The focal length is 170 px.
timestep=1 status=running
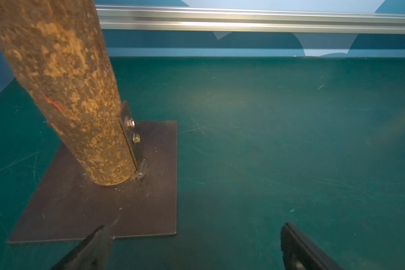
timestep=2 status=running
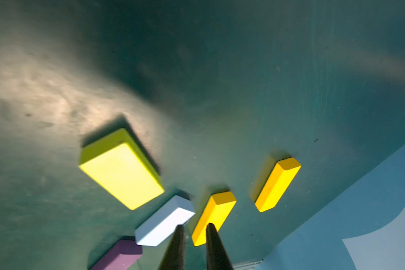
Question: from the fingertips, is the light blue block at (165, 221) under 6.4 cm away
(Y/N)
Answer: N

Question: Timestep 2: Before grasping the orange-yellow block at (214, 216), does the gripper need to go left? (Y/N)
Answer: N

